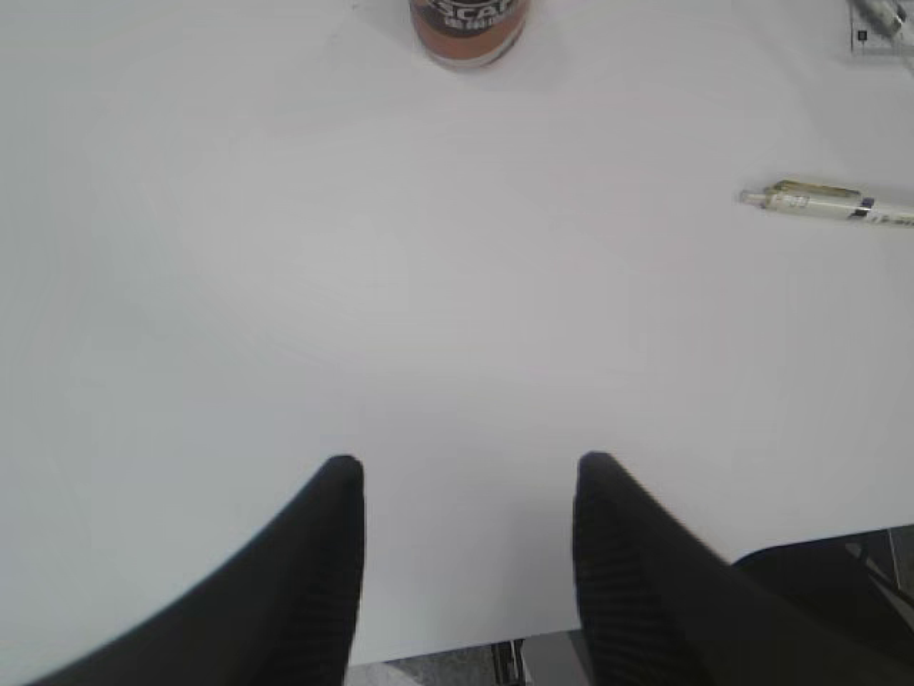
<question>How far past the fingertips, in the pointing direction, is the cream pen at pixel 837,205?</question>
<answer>About 246 millimetres</answer>
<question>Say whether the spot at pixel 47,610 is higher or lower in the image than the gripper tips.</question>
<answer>Lower</answer>
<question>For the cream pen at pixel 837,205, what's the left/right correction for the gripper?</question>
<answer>Right by 183 millimetres</answer>
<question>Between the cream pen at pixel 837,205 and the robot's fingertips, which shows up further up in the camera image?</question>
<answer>The cream pen at pixel 837,205</answer>
